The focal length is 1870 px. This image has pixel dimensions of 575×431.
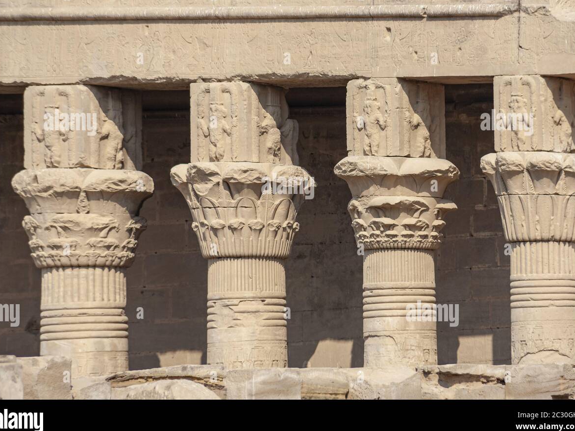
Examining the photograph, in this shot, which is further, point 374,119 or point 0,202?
point 0,202

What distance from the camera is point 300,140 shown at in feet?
82.3

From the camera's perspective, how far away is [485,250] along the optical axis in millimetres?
24329

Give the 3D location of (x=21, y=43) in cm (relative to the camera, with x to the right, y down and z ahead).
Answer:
(-319, -207, 2251)

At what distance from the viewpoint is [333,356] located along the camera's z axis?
81.2 ft

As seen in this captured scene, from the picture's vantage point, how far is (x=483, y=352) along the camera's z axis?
24.1 metres

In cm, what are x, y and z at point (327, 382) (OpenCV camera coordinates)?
(40, 168, 1883)

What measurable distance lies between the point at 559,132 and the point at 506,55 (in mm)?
1072

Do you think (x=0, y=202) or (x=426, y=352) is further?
(x=0, y=202)

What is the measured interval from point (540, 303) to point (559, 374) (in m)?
2.53

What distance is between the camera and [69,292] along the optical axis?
2232 cm

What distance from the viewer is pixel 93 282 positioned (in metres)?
22.4

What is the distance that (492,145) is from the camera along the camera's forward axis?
956 inches

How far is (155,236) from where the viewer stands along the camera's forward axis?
2545 cm

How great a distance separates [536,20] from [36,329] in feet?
27.9

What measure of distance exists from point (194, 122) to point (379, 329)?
3.30 m

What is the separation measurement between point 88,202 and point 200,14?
8.61ft

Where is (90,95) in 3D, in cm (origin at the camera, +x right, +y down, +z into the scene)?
(-235, -144, 2239)

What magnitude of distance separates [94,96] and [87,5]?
109 cm

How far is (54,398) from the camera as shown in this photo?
1846cm

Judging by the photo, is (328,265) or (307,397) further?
(328,265)
